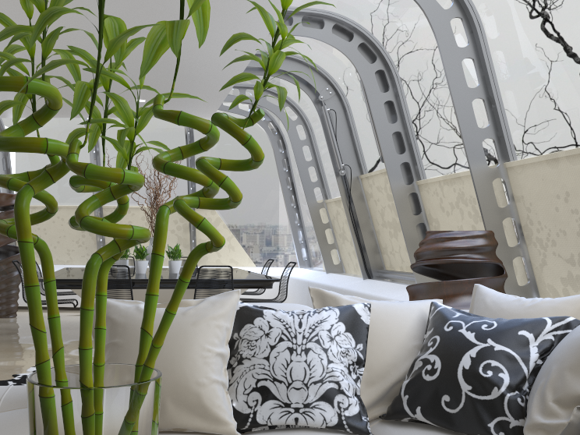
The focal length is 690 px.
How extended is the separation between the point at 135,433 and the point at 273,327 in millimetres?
1583

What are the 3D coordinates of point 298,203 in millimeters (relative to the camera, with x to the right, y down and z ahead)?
(128, -230, 11224)

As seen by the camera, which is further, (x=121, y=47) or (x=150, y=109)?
(x=150, y=109)

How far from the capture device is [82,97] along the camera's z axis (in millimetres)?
964

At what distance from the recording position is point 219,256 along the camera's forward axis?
37.8 ft

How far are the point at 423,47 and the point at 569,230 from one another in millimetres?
2111

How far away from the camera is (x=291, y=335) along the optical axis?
251cm

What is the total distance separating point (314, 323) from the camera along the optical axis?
8.40ft

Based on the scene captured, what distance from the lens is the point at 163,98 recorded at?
1.10 m

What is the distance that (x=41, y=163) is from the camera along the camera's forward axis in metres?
11.2

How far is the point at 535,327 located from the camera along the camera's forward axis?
2.44 metres

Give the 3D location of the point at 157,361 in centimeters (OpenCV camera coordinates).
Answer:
(-46, 50, 236)

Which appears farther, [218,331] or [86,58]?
[218,331]

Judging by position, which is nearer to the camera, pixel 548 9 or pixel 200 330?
pixel 200 330

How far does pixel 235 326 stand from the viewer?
263cm

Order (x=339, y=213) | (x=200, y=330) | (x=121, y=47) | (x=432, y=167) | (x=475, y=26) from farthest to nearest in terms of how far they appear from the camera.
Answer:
1. (x=339, y=213)
2. (x=432, y=167)
3. (x=475, y=26)
4. (x=200, y=330)
5. (x=121, y=47)

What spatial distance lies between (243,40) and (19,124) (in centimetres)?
527

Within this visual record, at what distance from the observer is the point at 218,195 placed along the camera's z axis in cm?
1131

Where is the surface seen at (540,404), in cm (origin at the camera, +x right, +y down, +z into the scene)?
(75, 56, 210)

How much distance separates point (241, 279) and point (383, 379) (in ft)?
15.2

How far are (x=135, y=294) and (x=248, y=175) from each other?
4299mm

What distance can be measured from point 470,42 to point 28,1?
434 centimetres

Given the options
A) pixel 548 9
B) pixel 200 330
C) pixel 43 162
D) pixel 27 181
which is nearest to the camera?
pixel 27 181
